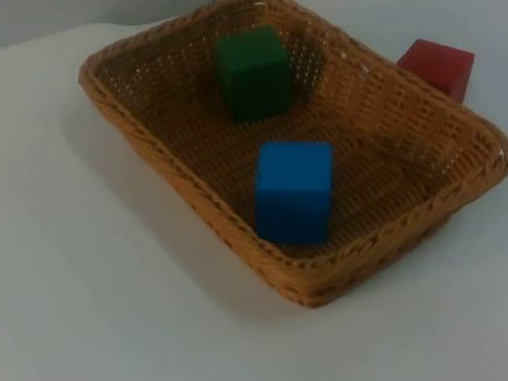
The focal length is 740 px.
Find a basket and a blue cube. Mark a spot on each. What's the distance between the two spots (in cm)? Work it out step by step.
Basket: pixel (179, 186), depth ≈ 49.7 cm
Blue cube: pixel (295, 189), depth ≈ 48.0 cm
Difference in the image plane ≈ 7.6 cm
Depth difference = 49.7 − 48.0 = 1.7 cm
Distance = √(difference in the image plane² + depth difference²) = √(7.6² + 1.7²) = 7.8 cm
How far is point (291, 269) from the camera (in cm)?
43.4
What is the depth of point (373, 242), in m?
0.443
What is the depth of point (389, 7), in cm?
72.5
